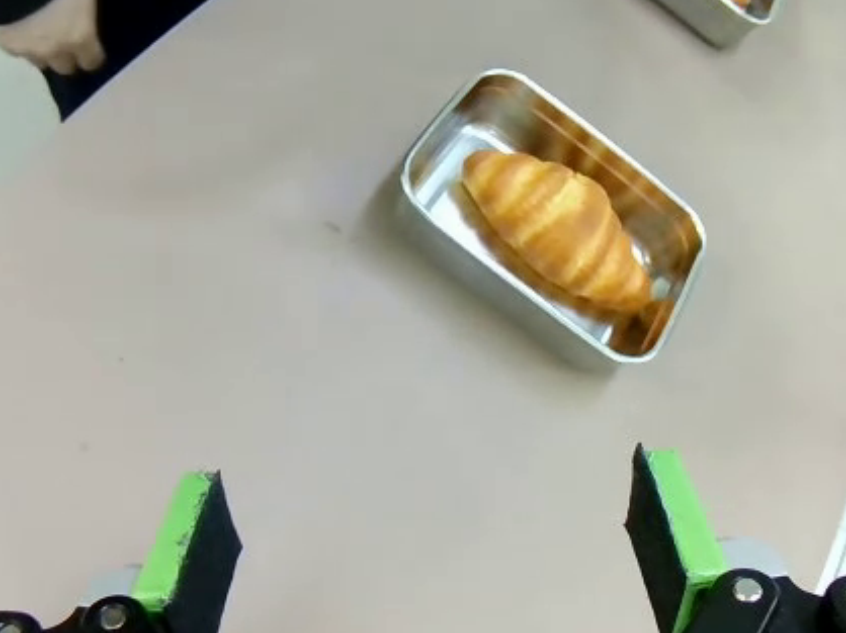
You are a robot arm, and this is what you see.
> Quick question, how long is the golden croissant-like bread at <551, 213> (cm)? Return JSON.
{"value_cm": 12.4}
